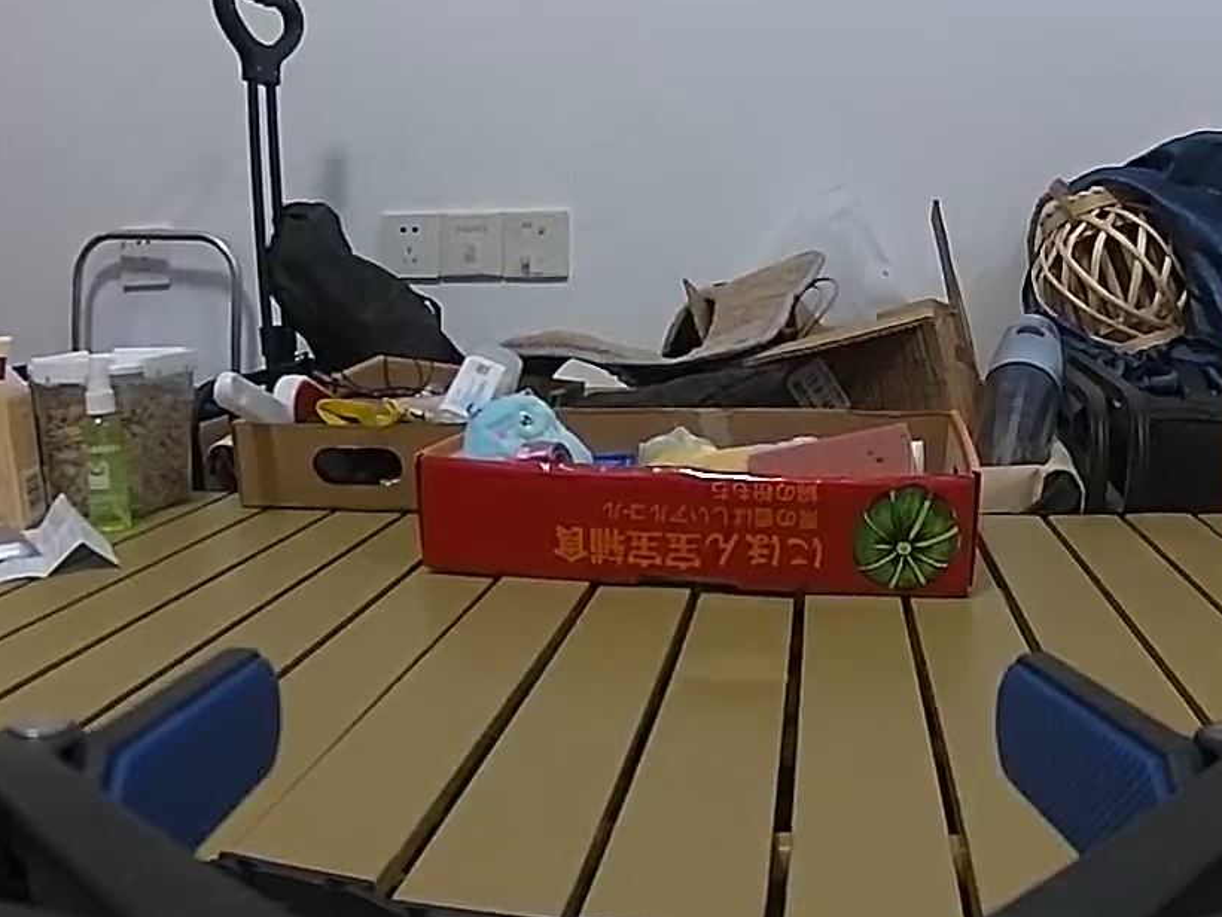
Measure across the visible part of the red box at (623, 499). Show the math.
True size ≈ 32.1 cm
Edges: (418, 495), (977, 506)
Size in pixels = √((977 − 418)² + (506 − 495)²) = 559 px
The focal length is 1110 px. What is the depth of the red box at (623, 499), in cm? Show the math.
Distance from the camera = focal length × true size / size in pixels = 1110 × 32.1 / 559 = 63.7 cm
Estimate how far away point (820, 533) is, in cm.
59.6
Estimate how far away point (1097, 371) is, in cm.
93.8
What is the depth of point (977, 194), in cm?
130.2
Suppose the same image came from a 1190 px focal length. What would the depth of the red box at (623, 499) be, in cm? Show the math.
Distance from the camera = focal length × true size / size in pixels = 1190 × 32.1 / 559 = 68.3 cm
